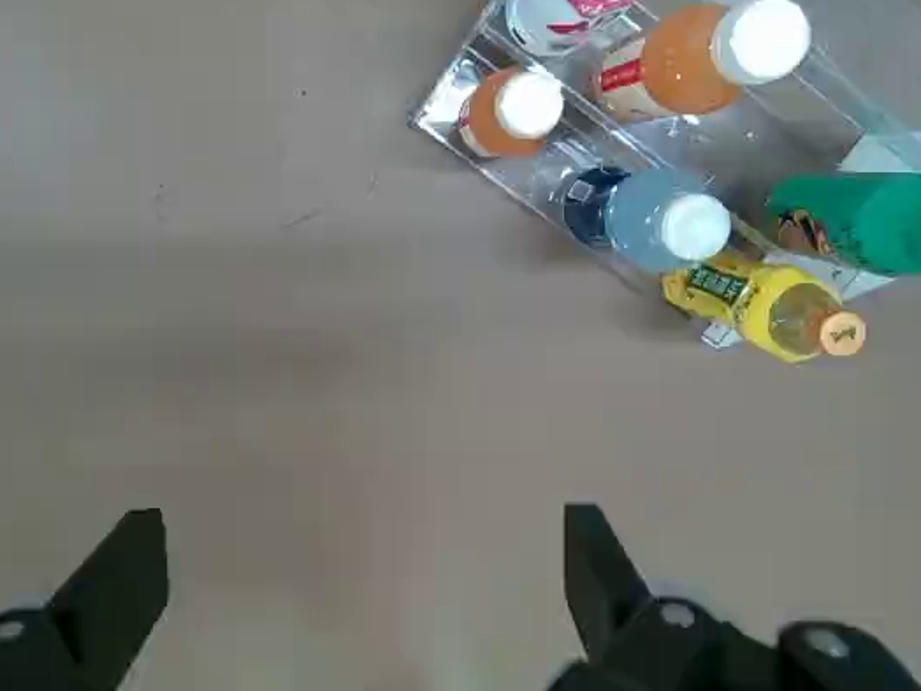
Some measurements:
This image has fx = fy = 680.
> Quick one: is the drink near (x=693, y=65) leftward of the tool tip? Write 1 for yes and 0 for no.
0
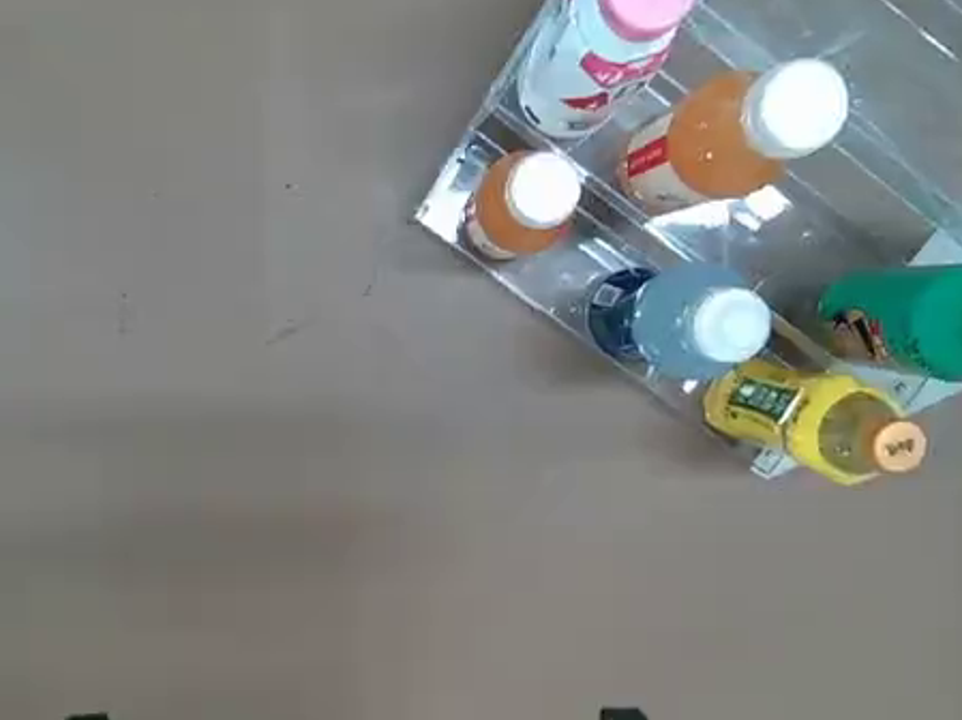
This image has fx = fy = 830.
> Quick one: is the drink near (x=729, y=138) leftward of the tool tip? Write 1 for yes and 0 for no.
0
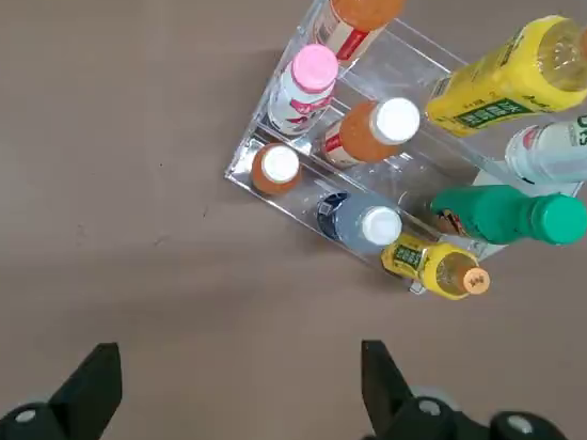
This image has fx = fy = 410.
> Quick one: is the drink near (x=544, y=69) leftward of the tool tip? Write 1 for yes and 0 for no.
0
